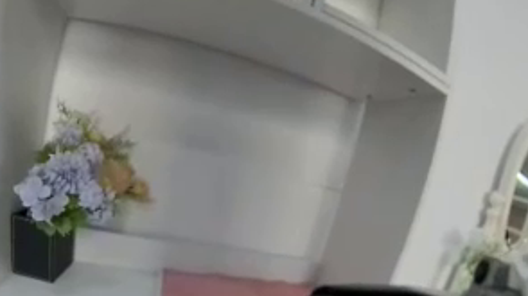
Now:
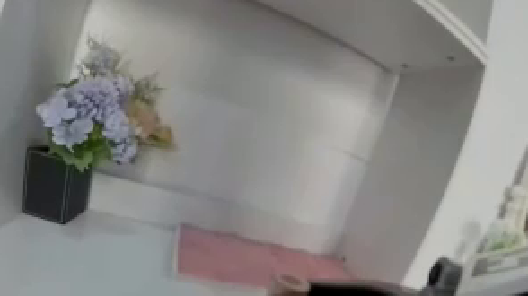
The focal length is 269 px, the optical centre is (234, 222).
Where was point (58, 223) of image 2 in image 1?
[46, 281]
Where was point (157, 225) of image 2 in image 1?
[140, 271]
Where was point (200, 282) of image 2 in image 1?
out of view
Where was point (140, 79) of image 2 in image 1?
[112, 137]
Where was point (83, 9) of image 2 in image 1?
[51, 70]
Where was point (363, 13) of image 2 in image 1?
[321, 55]
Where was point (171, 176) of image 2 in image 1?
[150, 225]
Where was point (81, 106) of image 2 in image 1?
[55, 183]
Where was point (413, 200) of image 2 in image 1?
[383, 230]
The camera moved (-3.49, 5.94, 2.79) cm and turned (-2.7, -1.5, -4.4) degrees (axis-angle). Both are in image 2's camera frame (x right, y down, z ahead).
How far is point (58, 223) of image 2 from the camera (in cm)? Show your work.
Same point in image 1: (46, 281)
Lens distortion: too large to triangulate
Estimated depth ≈ 41.2 cm
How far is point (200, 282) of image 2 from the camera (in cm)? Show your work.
Same point in image 1: out of view, so can't triangulate
Estimated depth ≈ 39.3 cm
